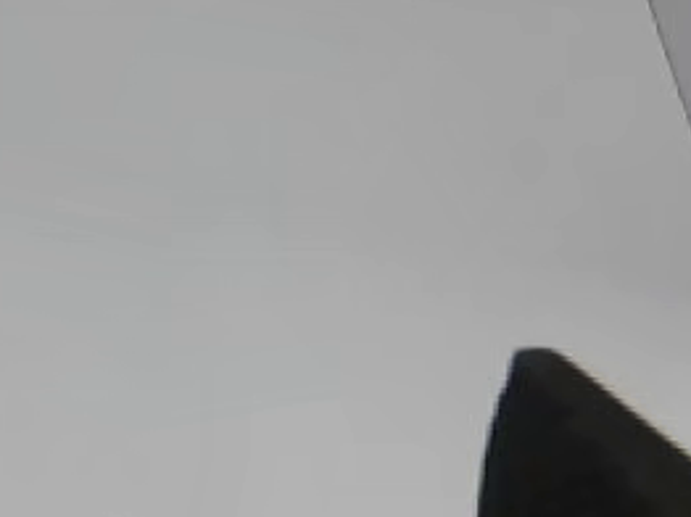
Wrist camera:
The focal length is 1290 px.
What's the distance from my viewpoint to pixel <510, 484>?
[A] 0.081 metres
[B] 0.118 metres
[B]
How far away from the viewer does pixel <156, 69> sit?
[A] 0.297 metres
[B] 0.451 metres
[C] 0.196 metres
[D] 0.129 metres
[B]
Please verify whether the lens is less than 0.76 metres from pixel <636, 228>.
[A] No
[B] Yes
[B]
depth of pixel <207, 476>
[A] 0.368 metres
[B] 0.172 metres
[A]
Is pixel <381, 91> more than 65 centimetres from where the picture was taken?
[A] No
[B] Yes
[A]
